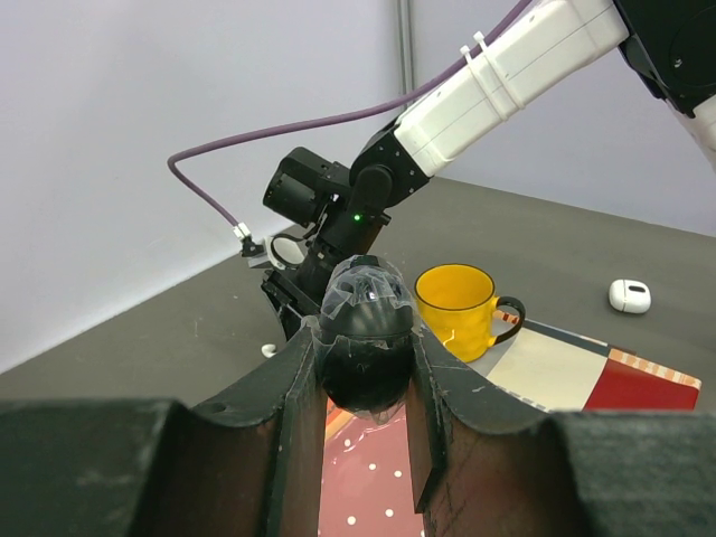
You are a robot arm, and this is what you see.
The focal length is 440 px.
Along the camera's viewing axis, the spot at column 416, row 357 is 105 millimeters out.
The photo places the spot at column 429, row 441 at a depth of 76 millimeters.
Relative to the camera, the spot at column 393, row 293 sits at a depth of 106 millimeters.
The camera's distance to the spot at column 584, row 323 comes out to 537 millimeters.
Going straight from the spot at column 429, row 441 to the spot at column 584, row 323 covers 532 millimeters.
